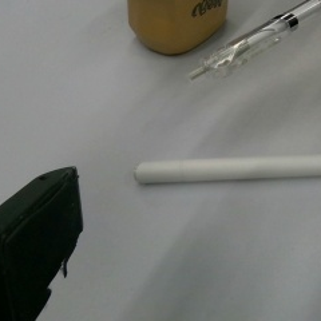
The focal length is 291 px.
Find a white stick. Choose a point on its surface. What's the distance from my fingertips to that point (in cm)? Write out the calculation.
Where the fingertips would meet: pixel (205, 179), depth ≈ 11.4 cm
White stick: pixel (264, 166), depth ≈ 16.1 cm
Ahead = object depth − fingertip depth = 16.1 − 11.4 = 4.7 cm
Right of the fingertips ≈ 3.6 cm
Down from the fingertips ≈ -0.4 cm
Distance = √(ahead² + right² + down²) = √(4.7² + 3.6² + (-0.4)²) = 5.9 cm
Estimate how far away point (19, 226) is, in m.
0.06
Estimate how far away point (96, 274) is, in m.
0.15
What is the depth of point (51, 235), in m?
0.07
